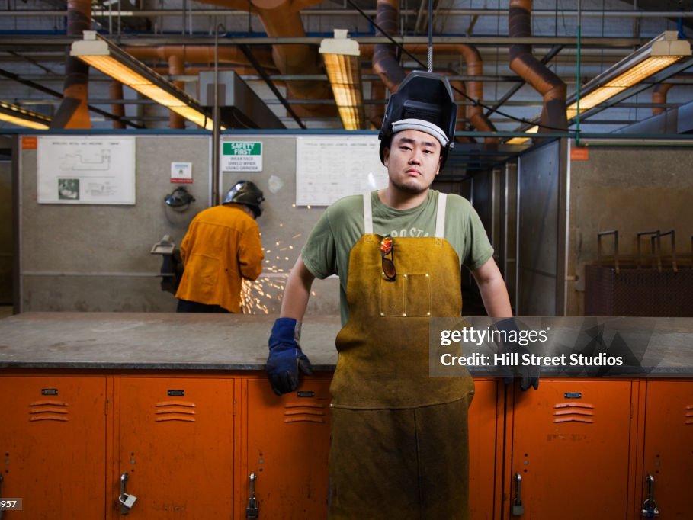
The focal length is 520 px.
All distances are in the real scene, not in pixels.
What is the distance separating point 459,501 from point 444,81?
136 cm

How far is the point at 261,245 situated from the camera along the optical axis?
409cm

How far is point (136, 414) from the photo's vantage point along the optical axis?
205 cm

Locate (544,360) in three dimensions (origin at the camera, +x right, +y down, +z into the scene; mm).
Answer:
(760, 384, 2000)

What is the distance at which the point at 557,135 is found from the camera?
4318 mm

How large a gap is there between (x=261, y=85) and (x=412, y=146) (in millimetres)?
9921

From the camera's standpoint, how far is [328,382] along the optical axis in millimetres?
2040

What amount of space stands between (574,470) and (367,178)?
8.96 ft

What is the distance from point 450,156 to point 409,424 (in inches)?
218

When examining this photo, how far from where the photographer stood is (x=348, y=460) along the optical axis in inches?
64.0

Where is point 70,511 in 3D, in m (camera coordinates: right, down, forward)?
(-1.08, 0.98, 2.06)

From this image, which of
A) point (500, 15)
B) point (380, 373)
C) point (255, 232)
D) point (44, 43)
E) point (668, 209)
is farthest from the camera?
point (500, 15)

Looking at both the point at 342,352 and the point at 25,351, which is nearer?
the point at 342,352

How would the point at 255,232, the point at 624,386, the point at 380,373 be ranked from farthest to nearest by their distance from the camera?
the point at 255,232
the point at 624,386
the point at 380,373

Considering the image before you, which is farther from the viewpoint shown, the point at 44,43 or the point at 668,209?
the point at 44,43

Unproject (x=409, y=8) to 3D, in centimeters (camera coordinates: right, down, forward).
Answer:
(103, -409, 850)

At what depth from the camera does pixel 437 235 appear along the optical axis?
1650 mm

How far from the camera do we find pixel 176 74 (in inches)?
282

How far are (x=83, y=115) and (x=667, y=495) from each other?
21.3ft

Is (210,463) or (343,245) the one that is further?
(210,463)

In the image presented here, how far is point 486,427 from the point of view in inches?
80.2

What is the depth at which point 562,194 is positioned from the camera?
4438 millimetres

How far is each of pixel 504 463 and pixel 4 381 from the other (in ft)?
6.44
